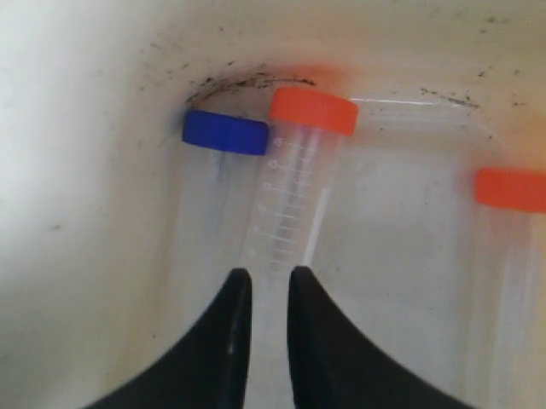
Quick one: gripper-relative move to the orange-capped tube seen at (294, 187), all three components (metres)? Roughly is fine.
right: 0.01m, then up: 0.01m, then forward: 0.07m
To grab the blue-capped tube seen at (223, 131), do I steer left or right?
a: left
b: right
a
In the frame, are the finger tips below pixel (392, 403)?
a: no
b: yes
a
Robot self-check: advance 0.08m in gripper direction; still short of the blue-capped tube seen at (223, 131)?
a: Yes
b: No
b
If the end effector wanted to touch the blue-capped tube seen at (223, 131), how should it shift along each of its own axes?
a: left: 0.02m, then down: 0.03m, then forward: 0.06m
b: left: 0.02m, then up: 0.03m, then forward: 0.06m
b
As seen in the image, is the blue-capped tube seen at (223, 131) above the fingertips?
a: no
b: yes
b
